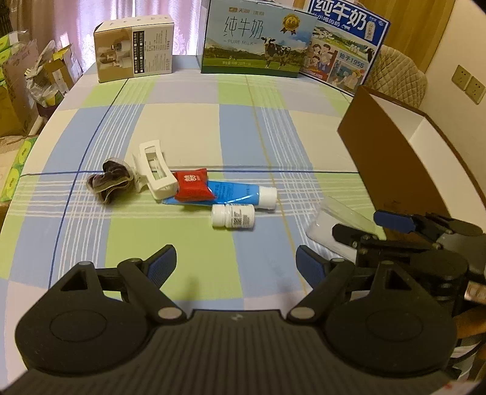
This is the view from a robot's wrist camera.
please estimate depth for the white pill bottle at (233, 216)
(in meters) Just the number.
0.250

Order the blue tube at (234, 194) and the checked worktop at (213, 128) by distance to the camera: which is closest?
blue tube

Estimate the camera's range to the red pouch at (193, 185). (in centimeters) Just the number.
25.6

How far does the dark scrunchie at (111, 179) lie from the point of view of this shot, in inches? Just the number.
9.0

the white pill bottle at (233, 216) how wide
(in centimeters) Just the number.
2.8

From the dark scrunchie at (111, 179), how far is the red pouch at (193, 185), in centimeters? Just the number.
9.6

